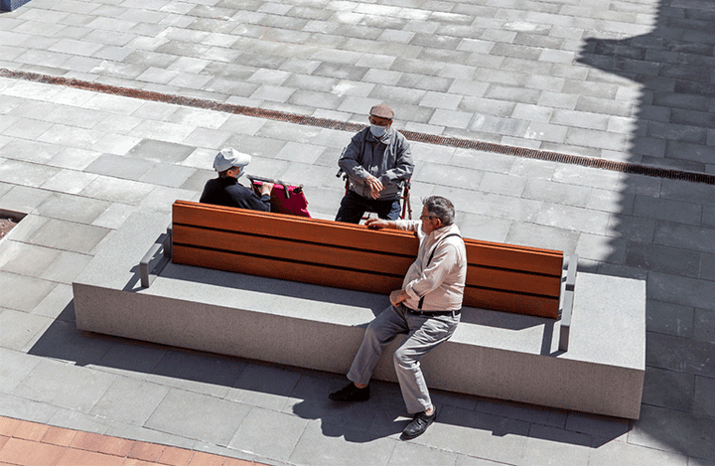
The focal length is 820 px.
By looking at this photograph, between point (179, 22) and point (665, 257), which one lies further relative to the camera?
point (179, 22)

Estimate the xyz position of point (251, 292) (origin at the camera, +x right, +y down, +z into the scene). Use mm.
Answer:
(-823, 464, 6348)

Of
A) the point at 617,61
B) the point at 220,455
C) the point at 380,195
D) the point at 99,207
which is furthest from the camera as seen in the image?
the point at 617,61

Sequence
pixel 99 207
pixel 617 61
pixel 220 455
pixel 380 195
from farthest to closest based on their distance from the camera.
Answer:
pixel 617 61 → pixel 99 207 → pixel 380 195 → pixel 220 455

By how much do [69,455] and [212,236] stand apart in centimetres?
190

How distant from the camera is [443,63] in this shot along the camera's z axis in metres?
12.2

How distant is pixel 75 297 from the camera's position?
657cm

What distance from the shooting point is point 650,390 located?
20.4 feet

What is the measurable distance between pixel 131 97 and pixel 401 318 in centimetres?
669

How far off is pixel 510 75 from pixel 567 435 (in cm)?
716

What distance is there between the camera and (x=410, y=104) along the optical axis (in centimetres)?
1100

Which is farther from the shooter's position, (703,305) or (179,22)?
(179,22)

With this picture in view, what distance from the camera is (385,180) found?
698 centimetres

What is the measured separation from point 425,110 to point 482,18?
152 inches

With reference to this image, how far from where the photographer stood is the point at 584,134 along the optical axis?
10258mm

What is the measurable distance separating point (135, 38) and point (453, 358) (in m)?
9.20

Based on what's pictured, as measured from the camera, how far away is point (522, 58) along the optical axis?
1238cm

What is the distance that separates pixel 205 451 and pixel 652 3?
39.8 feet

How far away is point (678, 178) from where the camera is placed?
9.31 meters

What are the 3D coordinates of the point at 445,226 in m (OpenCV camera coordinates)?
(0.62, -0.05, 5.72)

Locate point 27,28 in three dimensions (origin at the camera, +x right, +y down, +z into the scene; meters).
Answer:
(-5.43, -3.37, 13.41)

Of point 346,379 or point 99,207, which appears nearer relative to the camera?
point 346,379

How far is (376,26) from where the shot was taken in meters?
13.6
